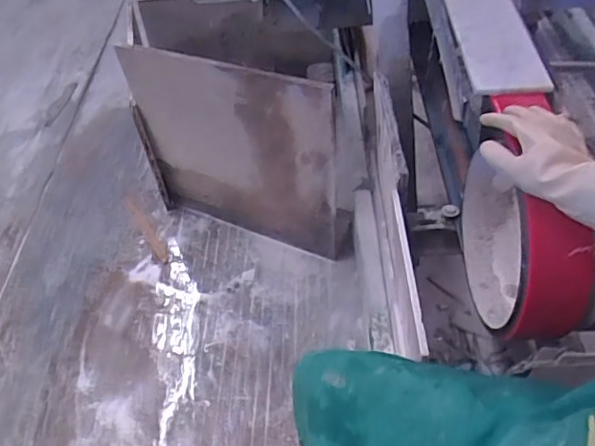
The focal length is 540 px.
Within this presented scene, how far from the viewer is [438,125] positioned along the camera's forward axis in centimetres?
109.6

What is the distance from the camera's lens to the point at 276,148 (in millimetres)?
1243

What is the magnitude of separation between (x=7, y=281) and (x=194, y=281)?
1.776 feet

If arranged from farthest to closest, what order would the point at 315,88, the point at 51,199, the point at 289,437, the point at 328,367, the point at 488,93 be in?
the point at 51,199, the point at 289,437, the point at 315,88, the point at 488,93, the point at 328,367

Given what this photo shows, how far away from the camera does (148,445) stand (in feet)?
3.936

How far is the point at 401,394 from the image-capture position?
0.610 metres

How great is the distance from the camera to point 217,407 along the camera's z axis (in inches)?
49.51

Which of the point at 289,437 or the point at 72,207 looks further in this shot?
the point at 72,207

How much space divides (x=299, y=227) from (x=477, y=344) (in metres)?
0.510

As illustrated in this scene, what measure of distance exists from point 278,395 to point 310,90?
70.7 centimetres

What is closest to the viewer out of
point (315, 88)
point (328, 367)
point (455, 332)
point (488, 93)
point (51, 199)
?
point (328, 367)

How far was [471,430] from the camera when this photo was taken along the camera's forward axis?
0.556 meters

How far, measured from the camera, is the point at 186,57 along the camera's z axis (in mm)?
1097

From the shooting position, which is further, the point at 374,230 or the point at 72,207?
the point at 72,207

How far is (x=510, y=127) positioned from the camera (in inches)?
26.07

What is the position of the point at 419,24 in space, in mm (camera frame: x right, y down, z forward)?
(261, -432, 1204)

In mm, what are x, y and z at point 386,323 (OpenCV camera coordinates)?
(187, 216, 1187)

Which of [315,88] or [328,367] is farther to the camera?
[315,88]

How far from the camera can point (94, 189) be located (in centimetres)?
170.9

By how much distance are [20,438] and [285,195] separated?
33.88 inches

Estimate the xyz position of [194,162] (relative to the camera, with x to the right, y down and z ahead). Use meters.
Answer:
(-0.273, -0.160, 1.396)

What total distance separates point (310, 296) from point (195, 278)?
32.4 cm

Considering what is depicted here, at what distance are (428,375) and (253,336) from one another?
0.793 metres
